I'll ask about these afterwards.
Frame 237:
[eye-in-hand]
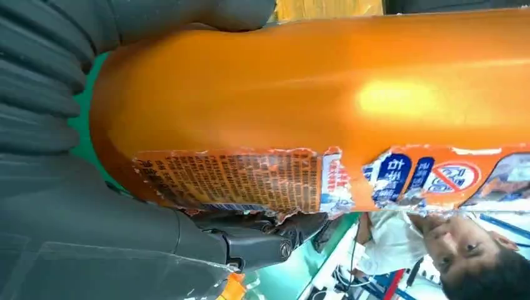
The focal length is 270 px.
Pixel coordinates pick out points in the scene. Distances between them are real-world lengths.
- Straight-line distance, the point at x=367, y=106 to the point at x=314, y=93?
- Approximately 17 mm
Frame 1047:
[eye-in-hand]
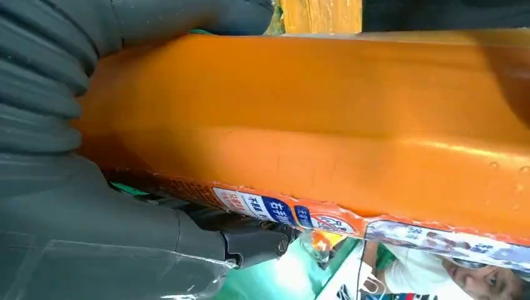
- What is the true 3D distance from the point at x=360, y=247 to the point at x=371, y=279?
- Approximately 90 mm
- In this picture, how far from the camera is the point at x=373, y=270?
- Approximately 802 mm
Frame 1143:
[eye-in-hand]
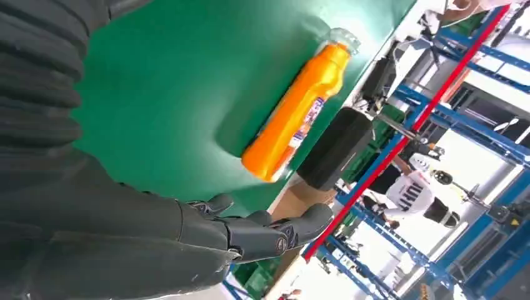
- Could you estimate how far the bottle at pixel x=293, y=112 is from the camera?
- Approximately 459 mm
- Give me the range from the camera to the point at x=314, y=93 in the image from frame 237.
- Approximately 84 mm
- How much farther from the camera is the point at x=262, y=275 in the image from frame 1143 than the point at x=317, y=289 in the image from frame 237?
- 2101 mm
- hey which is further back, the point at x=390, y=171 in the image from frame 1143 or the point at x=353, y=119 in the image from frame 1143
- The point at x=390, y=171 in the image from frame 1143
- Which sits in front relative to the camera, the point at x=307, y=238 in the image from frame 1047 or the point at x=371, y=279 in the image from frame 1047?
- The point at x=307, y=238 in the image from frame 1047
